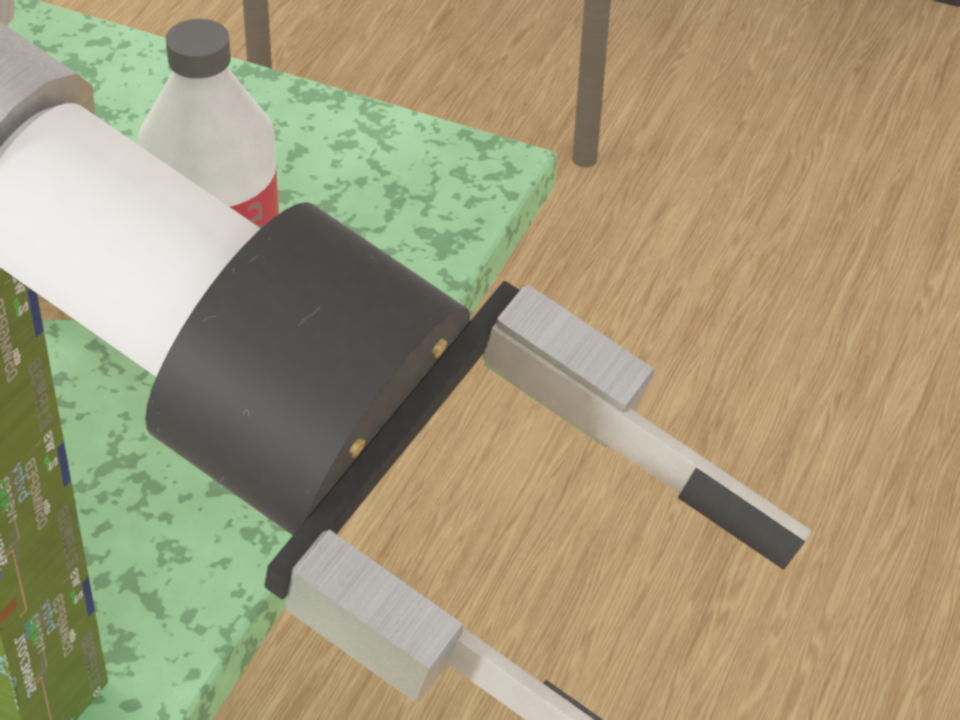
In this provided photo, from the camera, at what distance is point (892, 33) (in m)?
2.380

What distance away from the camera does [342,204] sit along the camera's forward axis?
1.146 meters

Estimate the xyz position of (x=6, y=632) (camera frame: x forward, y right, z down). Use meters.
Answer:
(0.803, -0.193, 0.111)

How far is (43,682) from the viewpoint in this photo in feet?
2.780

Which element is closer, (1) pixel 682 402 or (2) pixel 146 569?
(2) pixel 146 569

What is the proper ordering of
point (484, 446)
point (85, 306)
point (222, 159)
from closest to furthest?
point (85, 306) < point (222, 159) < point (484, 446)

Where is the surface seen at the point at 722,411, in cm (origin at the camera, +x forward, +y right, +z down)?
(192.7, 23.7, 5.0)

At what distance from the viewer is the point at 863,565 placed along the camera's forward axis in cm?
179.5

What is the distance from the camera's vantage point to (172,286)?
0.469m

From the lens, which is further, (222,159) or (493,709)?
(493,709)

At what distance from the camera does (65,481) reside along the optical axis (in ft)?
2.627

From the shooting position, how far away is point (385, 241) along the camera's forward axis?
44.24 inches

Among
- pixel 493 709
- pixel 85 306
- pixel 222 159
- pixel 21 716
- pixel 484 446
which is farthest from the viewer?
pixel 484 446

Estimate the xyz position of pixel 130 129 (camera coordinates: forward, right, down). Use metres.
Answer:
(1.190, -0.211, -0.139)

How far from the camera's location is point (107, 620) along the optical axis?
0.929m

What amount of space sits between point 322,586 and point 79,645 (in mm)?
446

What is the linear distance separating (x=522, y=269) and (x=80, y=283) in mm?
1596

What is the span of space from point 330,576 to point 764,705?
128.8cm

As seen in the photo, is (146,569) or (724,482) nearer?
(724,482)

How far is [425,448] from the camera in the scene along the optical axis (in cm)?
188.2

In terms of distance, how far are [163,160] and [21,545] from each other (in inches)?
9.37

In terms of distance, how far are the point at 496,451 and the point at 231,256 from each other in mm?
1416

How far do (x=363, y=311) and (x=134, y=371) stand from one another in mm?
609
